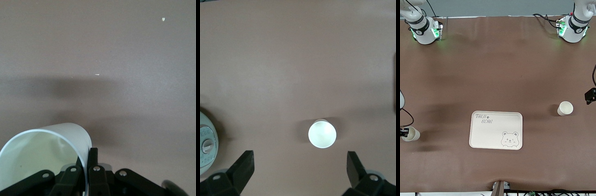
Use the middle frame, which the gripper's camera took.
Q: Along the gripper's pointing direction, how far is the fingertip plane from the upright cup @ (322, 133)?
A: about 281 mm
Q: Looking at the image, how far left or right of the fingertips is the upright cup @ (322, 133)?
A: right: 44 mm
